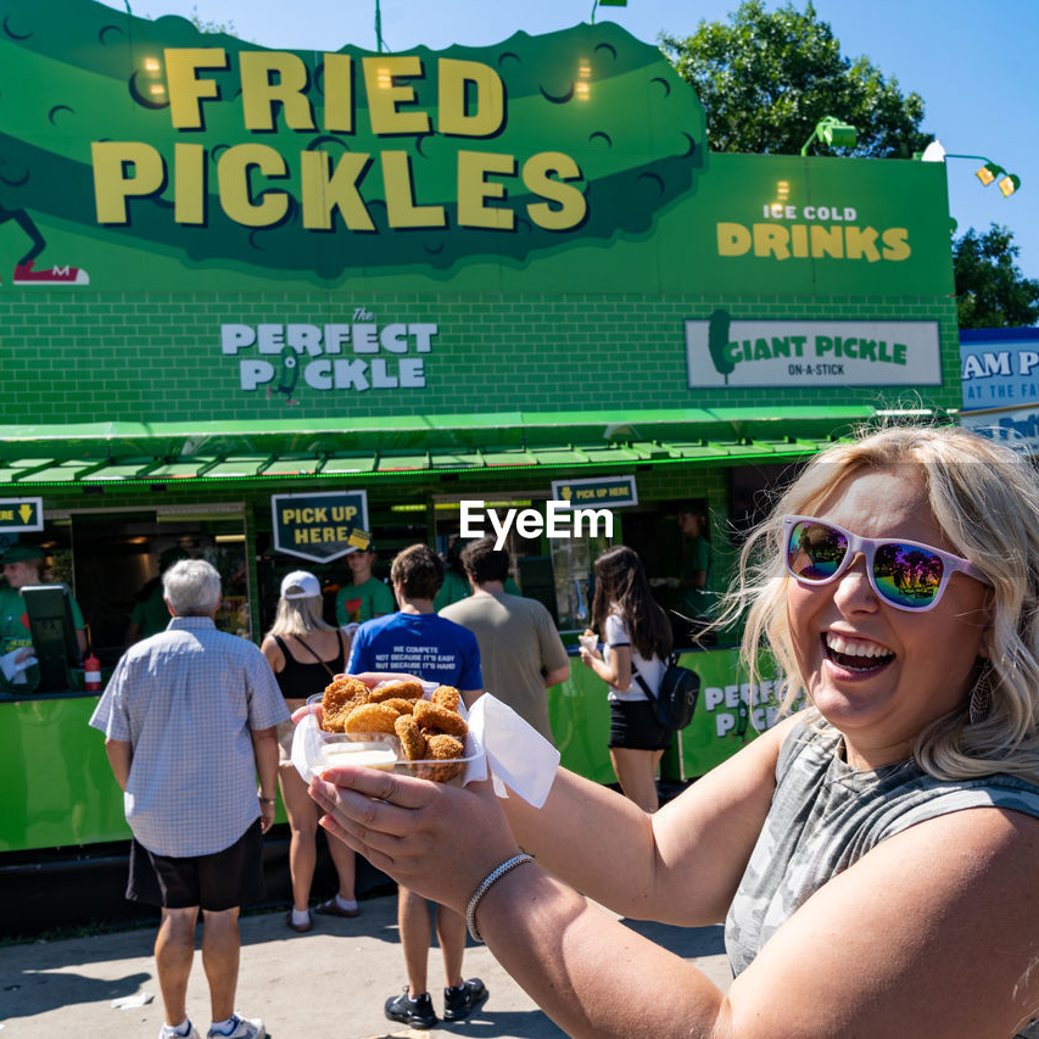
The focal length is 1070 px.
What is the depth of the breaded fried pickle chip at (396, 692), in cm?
193.6
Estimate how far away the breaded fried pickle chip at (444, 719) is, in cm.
167.3
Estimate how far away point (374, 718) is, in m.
1.72
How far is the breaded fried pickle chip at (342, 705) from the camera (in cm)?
193.7
